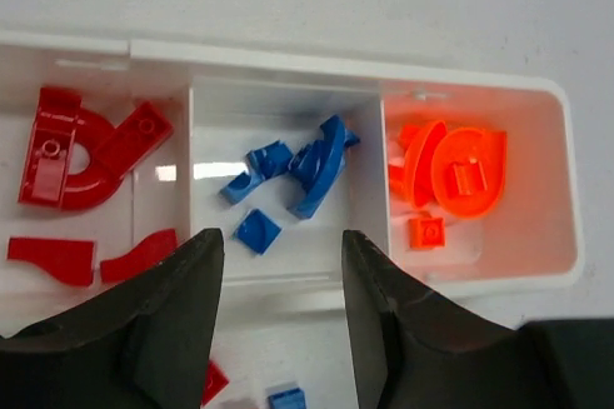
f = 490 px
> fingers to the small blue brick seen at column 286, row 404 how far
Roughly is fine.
About 12 centimeters.
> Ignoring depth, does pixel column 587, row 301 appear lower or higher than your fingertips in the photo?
Lower.
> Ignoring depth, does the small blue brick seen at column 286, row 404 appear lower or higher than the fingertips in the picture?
Lower.
